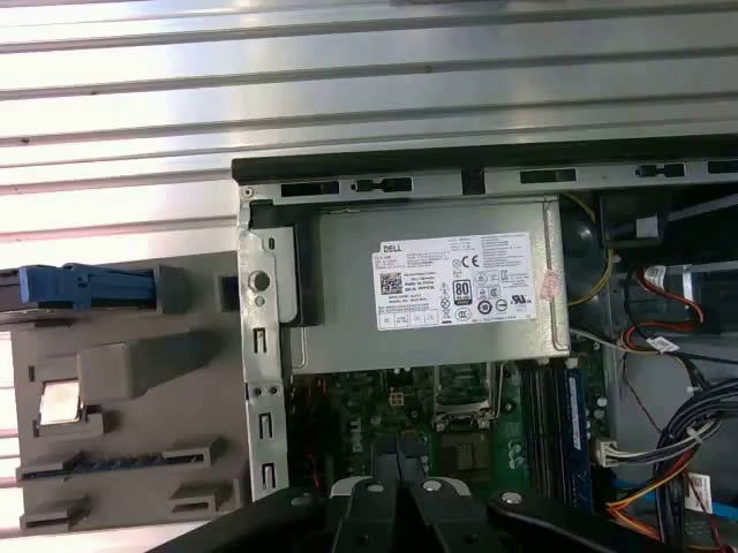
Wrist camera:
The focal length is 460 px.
Less than 200 mm between the lens and the surface at 610,264? No.
Kindly provide the distance between the surface at 443,358 and the surface at 273,392. A rough figure will do. 81 mm.
Give the depth of the surface at 379,196 relative to the camera. A rough figure will do. 212 mm.
